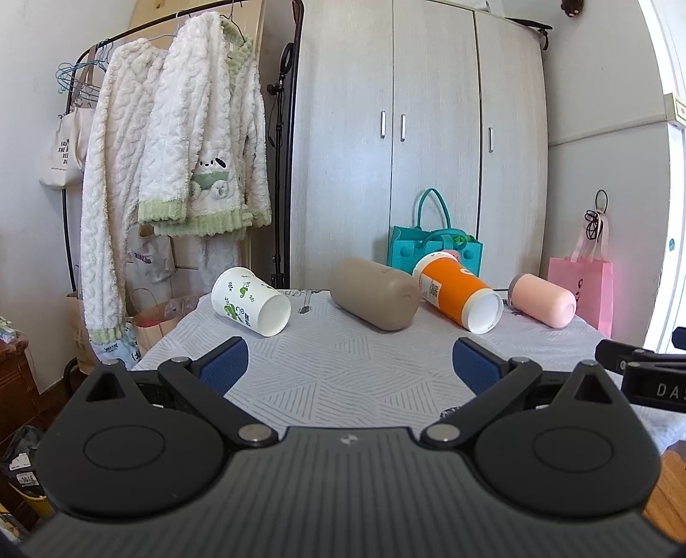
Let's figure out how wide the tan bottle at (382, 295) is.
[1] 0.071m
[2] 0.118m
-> 1
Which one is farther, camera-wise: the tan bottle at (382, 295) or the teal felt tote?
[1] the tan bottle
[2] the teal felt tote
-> 2
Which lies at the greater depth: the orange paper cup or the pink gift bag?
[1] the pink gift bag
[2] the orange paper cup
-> 1
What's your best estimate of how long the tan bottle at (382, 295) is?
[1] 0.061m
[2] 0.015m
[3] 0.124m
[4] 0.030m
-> 3
